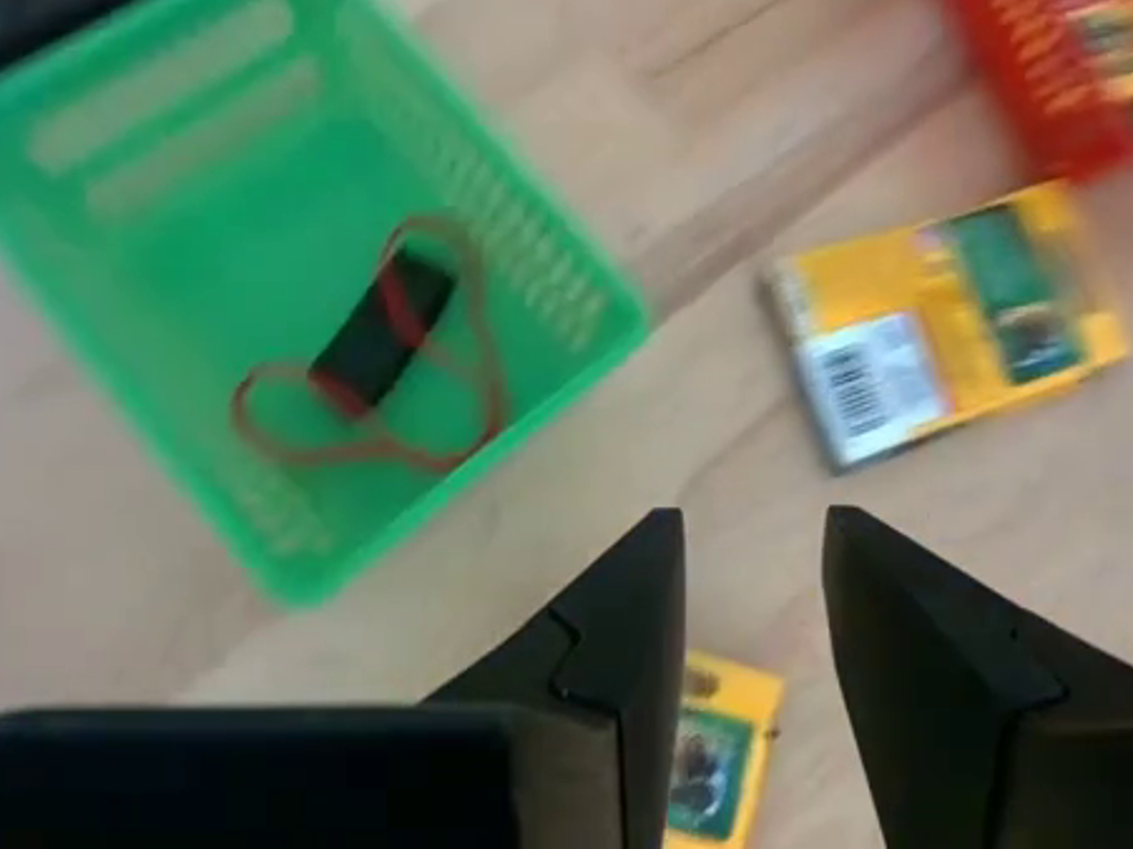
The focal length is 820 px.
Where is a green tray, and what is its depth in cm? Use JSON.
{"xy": [184, 169], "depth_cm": 24.8}
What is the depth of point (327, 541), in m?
0.229
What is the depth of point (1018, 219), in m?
0.287
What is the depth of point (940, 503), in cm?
27.0
